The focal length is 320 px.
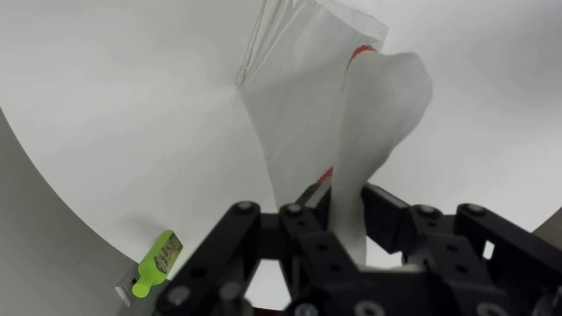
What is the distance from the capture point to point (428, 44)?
0.412 m

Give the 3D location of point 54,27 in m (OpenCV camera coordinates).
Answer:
(-0.322, -0.186, 0.458)

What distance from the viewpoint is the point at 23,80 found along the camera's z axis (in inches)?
19.12

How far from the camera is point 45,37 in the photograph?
18.23 inches

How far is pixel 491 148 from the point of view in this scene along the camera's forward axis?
1.453 ft

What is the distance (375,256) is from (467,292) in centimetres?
45.6

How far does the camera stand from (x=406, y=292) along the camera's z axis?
8.5cm

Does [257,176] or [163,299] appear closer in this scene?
[163,299]

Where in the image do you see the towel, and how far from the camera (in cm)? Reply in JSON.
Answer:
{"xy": [382, 101], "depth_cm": 14.5}

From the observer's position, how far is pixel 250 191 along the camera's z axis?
1.637 ft

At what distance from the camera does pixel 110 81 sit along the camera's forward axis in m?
0.470

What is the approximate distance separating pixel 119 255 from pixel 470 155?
902 millimetres

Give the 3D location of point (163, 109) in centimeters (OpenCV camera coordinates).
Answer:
(-17.3, -7.3, 47.4)

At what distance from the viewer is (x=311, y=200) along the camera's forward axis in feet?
0.459

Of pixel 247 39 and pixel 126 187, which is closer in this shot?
pixel 247 39

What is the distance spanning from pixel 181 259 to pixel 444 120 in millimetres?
466

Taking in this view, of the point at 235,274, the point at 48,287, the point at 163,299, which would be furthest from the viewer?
the point at 48,287

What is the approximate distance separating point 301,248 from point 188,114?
16.22 inches
